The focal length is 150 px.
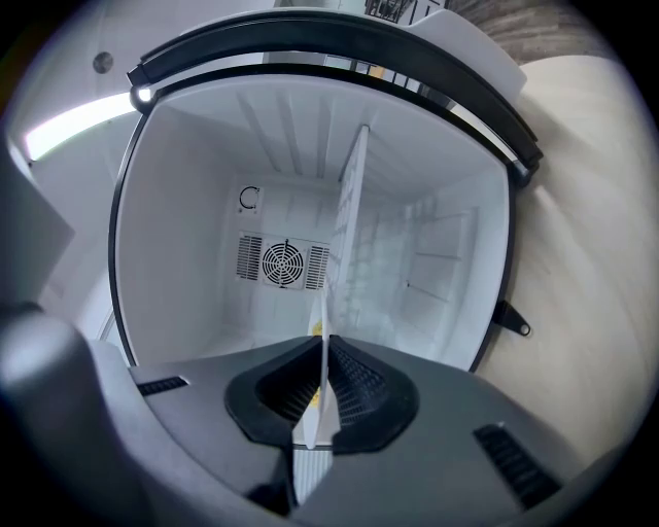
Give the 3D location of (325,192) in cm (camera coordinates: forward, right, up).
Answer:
(29.4, -0.5, 14.2)

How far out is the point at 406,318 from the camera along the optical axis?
281mm

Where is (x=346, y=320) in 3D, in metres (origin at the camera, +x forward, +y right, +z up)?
(0.330, 0.040, -0.125)

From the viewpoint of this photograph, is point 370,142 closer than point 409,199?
Yes

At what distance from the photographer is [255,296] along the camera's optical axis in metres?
0.31

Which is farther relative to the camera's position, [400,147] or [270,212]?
[270,212]

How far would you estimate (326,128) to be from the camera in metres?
0.14

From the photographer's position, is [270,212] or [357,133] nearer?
[357,133]

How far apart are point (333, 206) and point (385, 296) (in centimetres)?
22.3

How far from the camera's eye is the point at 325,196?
0.29 metres

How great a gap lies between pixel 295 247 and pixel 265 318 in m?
0.17

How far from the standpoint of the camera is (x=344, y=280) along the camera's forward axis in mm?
141

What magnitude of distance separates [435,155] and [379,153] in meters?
0.07

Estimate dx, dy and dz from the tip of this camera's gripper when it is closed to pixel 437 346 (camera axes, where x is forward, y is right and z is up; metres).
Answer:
(0.083, 0.170, -0.070)

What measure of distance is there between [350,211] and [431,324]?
0.22 meters

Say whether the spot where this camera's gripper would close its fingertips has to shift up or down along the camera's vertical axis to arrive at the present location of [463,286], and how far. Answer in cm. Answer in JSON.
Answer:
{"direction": "up", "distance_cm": 2.3}

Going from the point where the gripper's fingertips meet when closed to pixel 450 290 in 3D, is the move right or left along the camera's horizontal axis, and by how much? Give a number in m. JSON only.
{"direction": "right", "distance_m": 0.181}

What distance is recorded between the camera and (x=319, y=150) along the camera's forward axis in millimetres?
185

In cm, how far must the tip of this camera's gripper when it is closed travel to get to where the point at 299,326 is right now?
23.9

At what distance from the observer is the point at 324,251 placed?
0.31 meters

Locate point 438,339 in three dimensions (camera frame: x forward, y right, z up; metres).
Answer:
(0.191, 0.164, -0.112)

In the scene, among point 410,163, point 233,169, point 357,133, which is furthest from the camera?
point 233,169

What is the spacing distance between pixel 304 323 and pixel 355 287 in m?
0.14

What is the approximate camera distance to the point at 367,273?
323 millimetres

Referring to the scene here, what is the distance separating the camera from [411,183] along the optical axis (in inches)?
8.68

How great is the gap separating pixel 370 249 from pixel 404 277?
0.09 metres

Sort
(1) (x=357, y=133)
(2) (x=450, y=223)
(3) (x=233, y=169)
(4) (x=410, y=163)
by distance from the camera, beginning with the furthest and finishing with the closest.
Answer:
(3) (x=233, y=169)
(2) (x=450, y=223)
(4) (x=410, y=163)
(1) (x=357, y=133)
